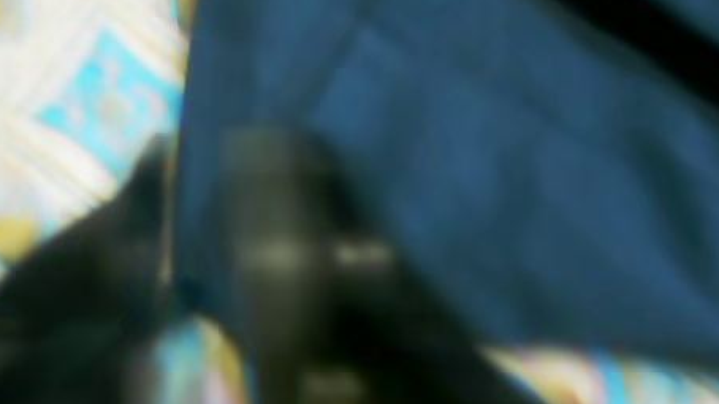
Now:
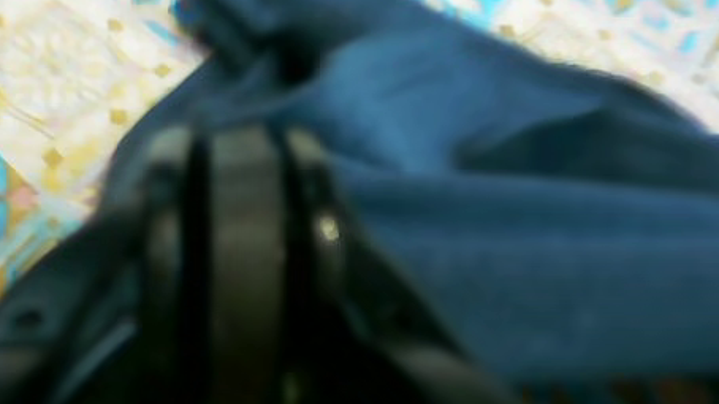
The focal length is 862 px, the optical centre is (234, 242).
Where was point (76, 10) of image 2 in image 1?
out of view
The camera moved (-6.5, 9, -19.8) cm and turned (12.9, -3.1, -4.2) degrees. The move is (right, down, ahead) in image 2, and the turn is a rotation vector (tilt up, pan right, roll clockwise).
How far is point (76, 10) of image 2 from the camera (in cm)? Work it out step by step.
Same point in image 1: out of view, so can't triangulate
Depth by eye ≈ 38.7 cm
